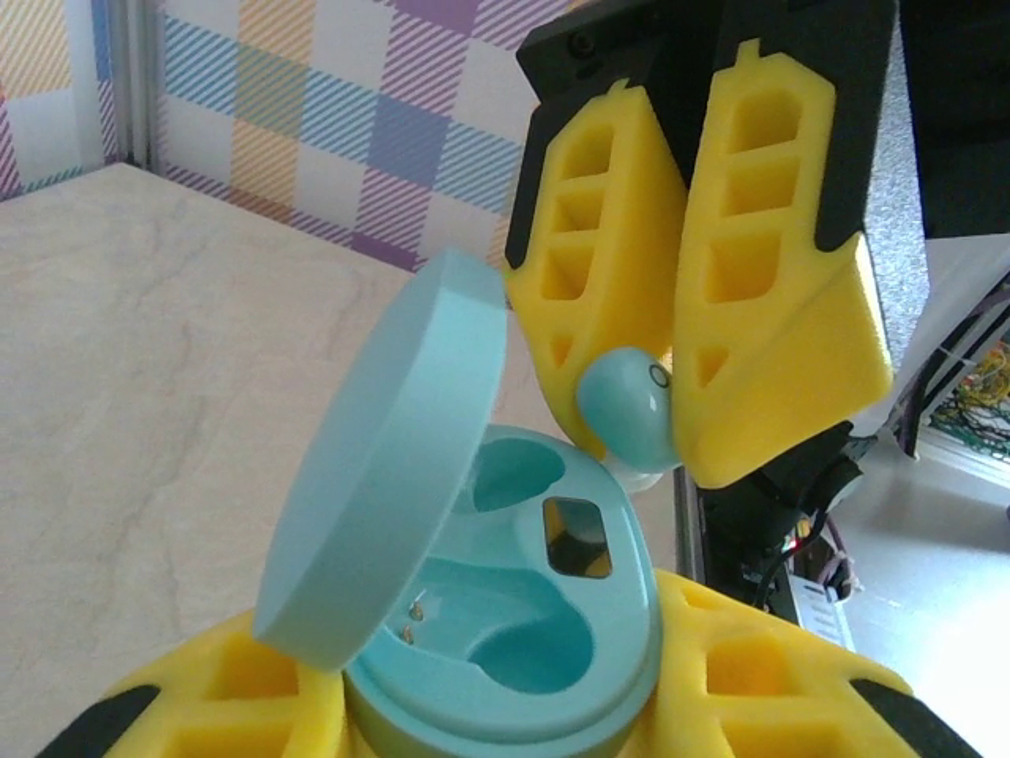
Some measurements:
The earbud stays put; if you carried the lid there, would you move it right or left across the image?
right

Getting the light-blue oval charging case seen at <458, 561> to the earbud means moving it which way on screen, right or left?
right

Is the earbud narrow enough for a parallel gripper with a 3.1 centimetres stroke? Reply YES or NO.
YES.

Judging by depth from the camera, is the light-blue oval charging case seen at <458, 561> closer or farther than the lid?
farther

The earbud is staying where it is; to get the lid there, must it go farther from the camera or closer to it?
farther

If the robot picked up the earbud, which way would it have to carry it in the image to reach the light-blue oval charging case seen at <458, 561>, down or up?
down

